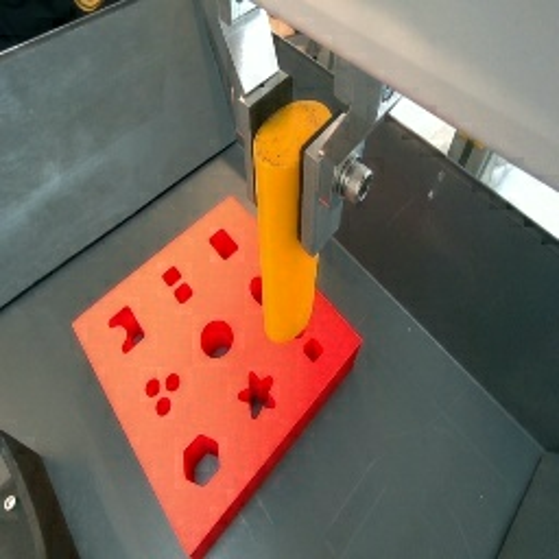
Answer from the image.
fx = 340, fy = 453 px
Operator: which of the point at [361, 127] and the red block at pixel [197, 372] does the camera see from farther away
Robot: The red block at pixel [197, 372].
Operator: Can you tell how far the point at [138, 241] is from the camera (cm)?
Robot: 49.1 cm.
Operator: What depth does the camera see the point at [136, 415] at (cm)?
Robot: 33.0 cm.
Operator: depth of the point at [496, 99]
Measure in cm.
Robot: 6.0 cm.
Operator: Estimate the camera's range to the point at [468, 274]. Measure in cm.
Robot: 37.5 cm.
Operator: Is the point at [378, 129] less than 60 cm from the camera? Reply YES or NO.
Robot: YES.
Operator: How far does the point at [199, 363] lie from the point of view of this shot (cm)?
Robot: 35.5 cm.
